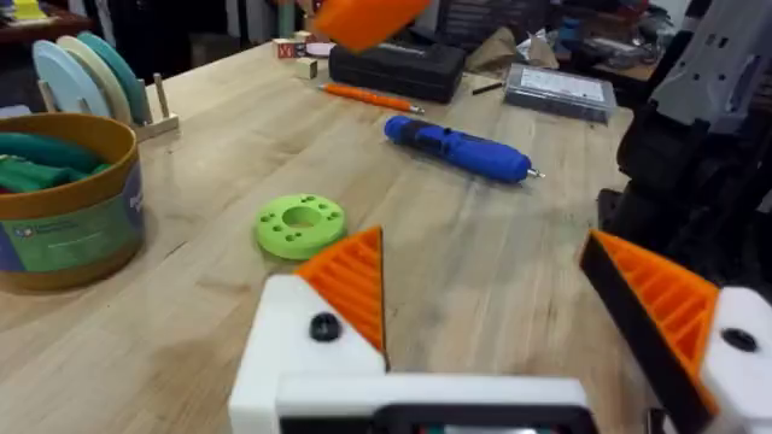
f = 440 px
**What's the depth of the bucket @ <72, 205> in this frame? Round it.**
31 cm

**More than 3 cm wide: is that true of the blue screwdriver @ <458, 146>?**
yes

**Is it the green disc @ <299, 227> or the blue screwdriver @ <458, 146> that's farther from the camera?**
the blue screwdriver

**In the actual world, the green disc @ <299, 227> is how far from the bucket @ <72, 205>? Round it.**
19 cm

